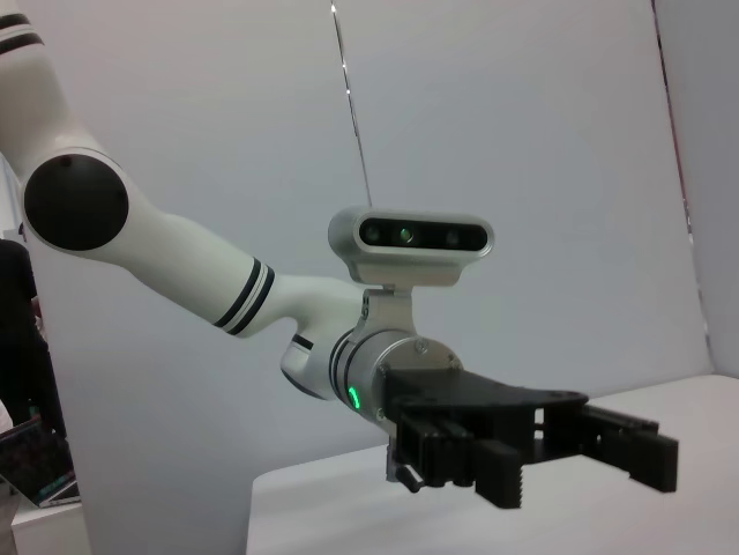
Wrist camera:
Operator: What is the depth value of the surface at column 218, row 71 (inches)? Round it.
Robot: about 33in
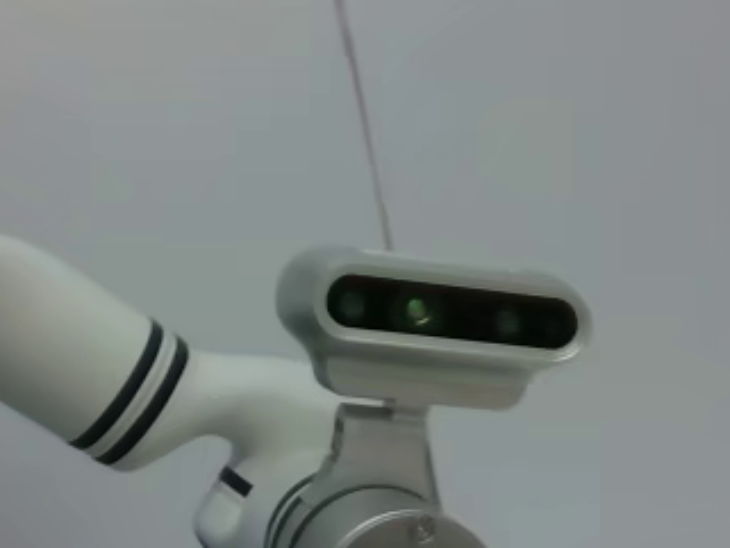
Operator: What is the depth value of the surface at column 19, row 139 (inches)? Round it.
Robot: about 34in
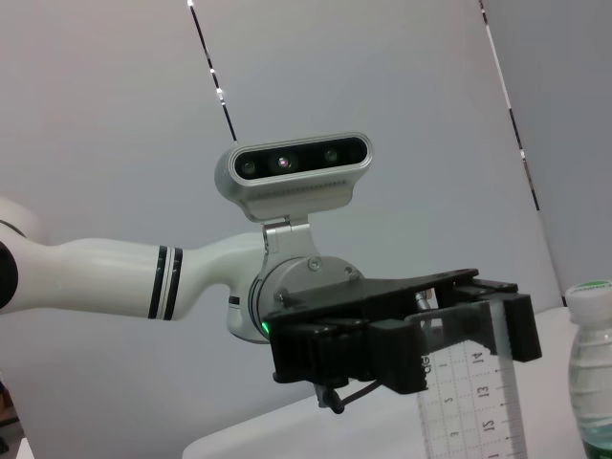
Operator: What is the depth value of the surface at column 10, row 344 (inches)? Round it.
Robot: about 31in
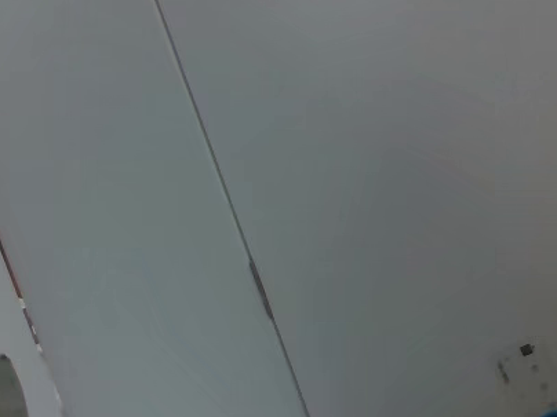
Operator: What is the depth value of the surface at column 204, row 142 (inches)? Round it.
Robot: about 25in
